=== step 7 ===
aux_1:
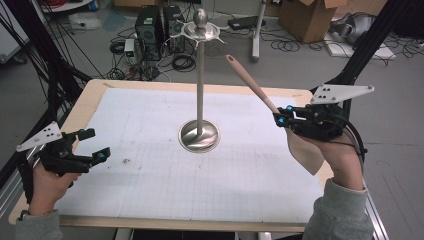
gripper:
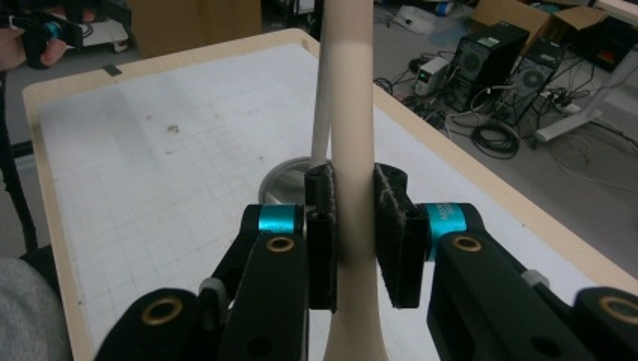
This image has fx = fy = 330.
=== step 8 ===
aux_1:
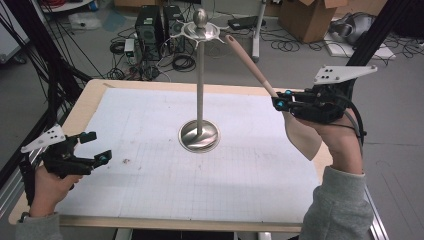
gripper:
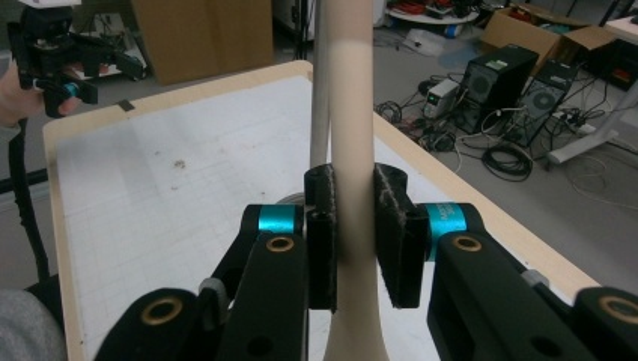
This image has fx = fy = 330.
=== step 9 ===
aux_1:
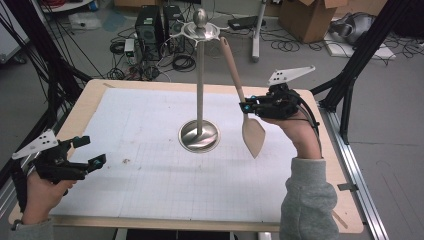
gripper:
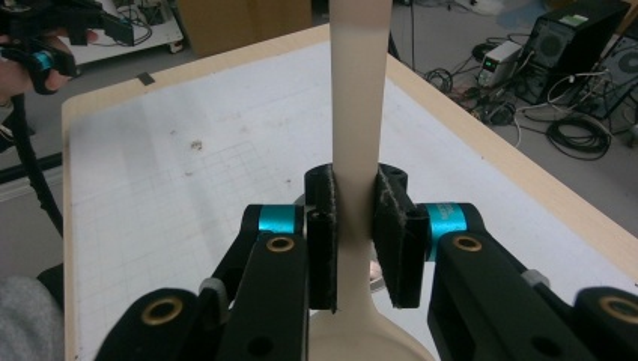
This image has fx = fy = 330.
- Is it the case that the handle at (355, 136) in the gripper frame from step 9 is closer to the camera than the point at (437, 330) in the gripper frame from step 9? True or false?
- False.
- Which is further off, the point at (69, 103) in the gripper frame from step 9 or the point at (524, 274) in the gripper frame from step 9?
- The point at (69, 103) in the gripper frame from step 9.
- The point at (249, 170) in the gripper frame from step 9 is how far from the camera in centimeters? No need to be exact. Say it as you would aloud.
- Forty-four centimetres.
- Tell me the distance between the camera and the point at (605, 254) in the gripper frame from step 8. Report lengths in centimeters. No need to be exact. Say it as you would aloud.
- One hundred twenty-two centimetres.
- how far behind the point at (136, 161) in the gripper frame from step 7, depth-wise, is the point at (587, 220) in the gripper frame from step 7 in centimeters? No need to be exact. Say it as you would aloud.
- Eighty-three centimetres.
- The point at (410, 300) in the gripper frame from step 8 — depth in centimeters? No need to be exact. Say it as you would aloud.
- Eight centimetres.
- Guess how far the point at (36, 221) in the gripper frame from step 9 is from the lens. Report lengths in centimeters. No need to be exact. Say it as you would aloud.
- One hundred eighteen centimetres.
